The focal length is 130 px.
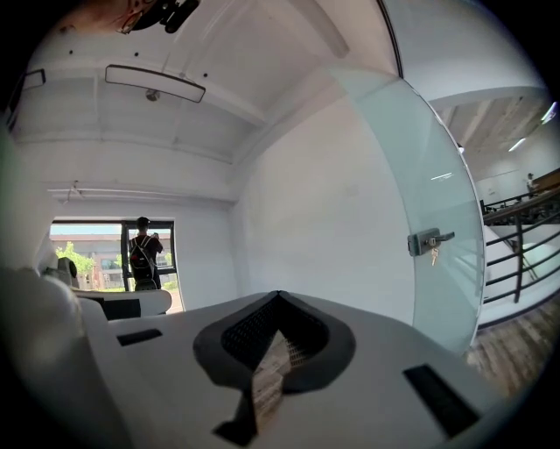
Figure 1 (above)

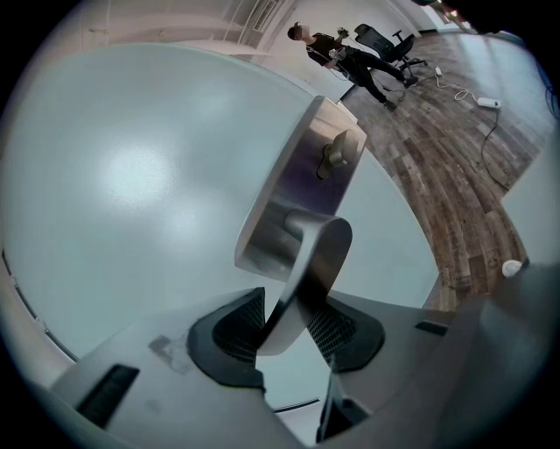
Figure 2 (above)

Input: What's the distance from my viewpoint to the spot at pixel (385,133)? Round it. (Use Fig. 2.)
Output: Around 1.3 metres.
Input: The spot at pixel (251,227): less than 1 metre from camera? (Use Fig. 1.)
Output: no
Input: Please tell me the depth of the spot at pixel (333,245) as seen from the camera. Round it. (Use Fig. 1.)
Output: Maybe 1.2 metres.
